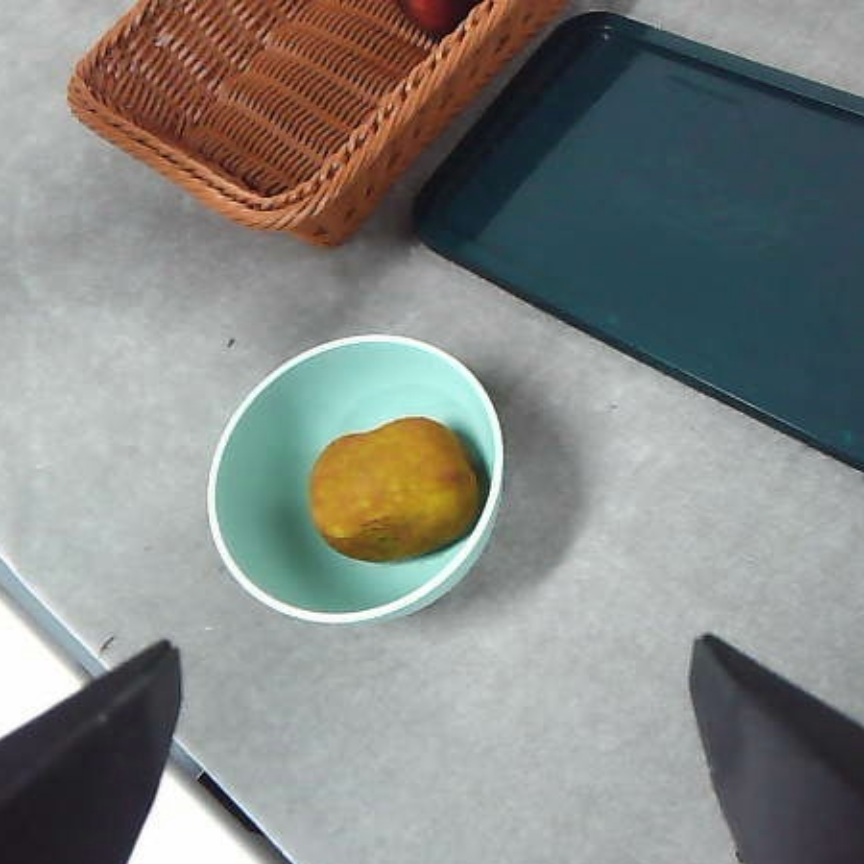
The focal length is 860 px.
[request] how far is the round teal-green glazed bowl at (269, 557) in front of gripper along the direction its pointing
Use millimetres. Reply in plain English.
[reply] Roughly 213 millimetres.
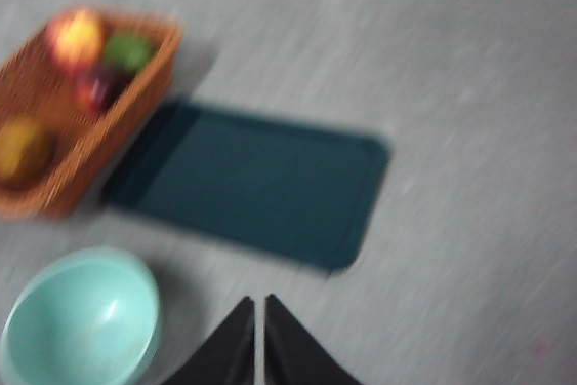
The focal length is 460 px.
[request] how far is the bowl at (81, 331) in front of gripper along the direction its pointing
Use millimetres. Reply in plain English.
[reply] Roughly 228 millimetres.
